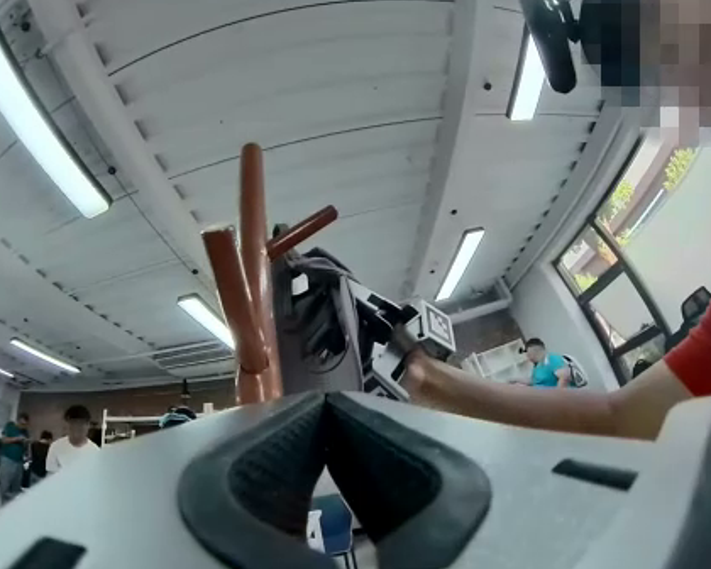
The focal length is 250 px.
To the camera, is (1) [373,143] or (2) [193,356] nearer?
(1) [373,143]

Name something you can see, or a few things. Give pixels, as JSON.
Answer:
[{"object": "cap", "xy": [317, 322]}]

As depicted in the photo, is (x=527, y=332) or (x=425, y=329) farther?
(x=527, y=332)

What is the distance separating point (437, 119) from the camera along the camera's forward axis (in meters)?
1.440

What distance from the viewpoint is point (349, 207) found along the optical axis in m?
1.895

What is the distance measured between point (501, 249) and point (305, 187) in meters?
2.686

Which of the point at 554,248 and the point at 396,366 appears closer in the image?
the point at 396,366

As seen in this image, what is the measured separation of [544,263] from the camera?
316.6cm

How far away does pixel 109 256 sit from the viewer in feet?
5.057

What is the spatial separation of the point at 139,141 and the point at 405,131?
5.186 feet

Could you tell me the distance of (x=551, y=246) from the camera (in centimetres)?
292.5

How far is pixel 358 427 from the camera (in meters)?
0.099

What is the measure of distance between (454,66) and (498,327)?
3.784 meters

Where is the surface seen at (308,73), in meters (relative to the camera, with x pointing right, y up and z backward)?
(-0.212, 1.070, -1.047)

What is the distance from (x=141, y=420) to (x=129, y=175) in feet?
11.080

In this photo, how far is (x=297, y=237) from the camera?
23.4 centimetres

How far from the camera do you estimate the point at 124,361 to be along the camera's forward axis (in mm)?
2931

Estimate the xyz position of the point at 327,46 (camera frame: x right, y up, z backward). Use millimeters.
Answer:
(-107, 1160, -957)
